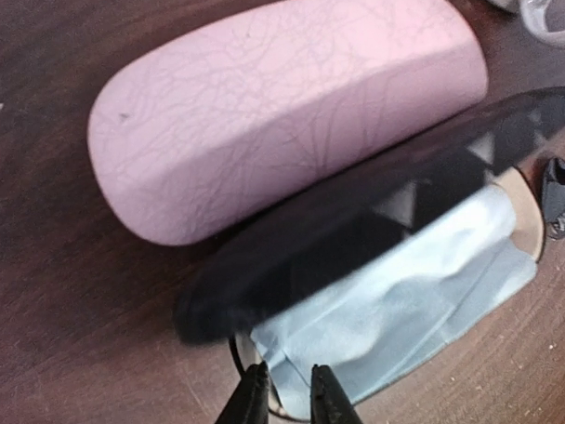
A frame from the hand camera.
the closed pink case located at (278, 105) camera depth:
8.0 cm
more distant of the blue cloth located at (408, 290) / the open black case located at (352, 236):
The blue cloth
extra camera distance the spot at (310, 312) compared to the spot at (272, 62):
3.0 cm
distance from camera to the spot at (28, 215):
10.4 cm
depth reading for the spot at (125, 391):
11.4 cm
